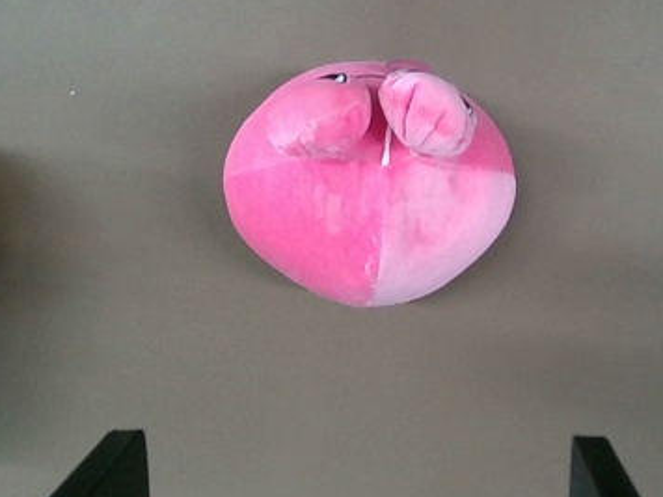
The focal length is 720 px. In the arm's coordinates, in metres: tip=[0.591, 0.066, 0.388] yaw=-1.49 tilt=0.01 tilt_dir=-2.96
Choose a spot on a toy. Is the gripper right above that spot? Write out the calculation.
Toy: at (369, 183)
Going straight down, the gripper lands at: (391, 234)
Gap right in the picture ≈ -0.011 m
Gap up in the picture ≈ 0.032 m
Picture right, in the arm's axes = (cos(yaw), sin(yaw)) = (cos(-1.49), sin(-1.49)) = (0.081, -0.997)
Picture up, in the arm's axes = (-sin(yaw), cos(yaw)) = (0.997, 0.081)
Move = gap right × picture right + gap up × picture up = -0.011 × (0.081, -0.997) + 0.032 × (0.997, 0.081) = (0.031, 0.014) m
Goal = tip + move = (0.591, 0.066) + (0.031, 0.014) = (0.622, 0.080) m
Length of the move = √(0.031² + 0.014²) = 0.034 m
Lined up (within 0.02 m)? 0.034 ≥ 0.02, so no
